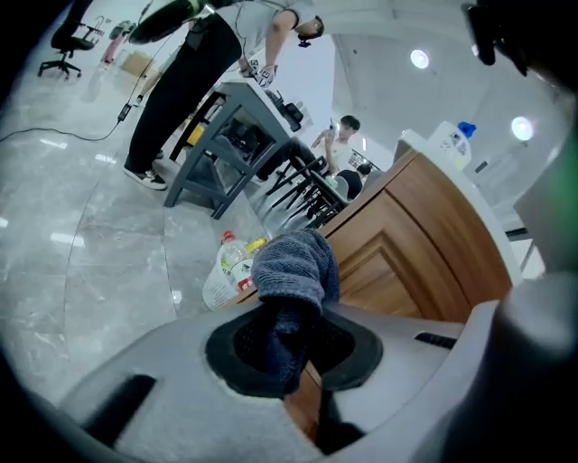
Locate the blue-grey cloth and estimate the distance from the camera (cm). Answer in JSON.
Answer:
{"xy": [293, 267], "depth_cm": 9.3}

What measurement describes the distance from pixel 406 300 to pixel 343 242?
10.3 centimetres

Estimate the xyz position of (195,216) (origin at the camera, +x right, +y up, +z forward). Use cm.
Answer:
(-60.4, 8.1, 78.5)

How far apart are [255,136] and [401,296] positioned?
8.373ft

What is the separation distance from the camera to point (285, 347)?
86 mm

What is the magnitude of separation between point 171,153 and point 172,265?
118.5cm

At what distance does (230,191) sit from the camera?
847 millimetres

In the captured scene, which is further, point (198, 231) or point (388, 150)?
point (388, 150)

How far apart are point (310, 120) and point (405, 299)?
433.1cm

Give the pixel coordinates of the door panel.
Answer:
[424, 243]

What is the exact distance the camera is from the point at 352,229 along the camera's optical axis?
0.503 ft

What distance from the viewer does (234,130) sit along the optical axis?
3.326 ft

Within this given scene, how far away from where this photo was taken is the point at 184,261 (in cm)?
54.7

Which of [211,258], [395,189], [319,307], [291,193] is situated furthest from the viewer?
[291,193]

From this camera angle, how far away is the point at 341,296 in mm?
154

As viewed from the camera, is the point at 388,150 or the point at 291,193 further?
the point at 388,150

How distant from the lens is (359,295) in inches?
5.65

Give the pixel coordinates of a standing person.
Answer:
(185, 81)

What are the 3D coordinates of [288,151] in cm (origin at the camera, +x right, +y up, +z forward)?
(0.0, 63.9, 103.4)

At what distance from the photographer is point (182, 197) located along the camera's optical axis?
78.5 cm
